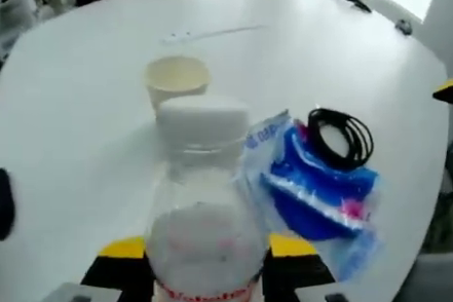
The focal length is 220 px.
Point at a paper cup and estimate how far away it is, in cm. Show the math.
Position in the image: (178, 84)
Opposite edges: (146, 82), (207, 70)
Size in the image = √((207 − 146)² + (82 − 70)²) = 62 px
Real size ≈ 6.6 cm
Depth = focal length × real size ÷ size in the image = 220 × 6.6 ÷ 62 = 23.4 cm
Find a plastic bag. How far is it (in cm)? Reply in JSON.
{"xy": [313, 198], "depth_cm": 19.6}
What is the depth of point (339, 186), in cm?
20.0
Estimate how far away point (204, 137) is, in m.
0.064
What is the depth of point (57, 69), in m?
0.366
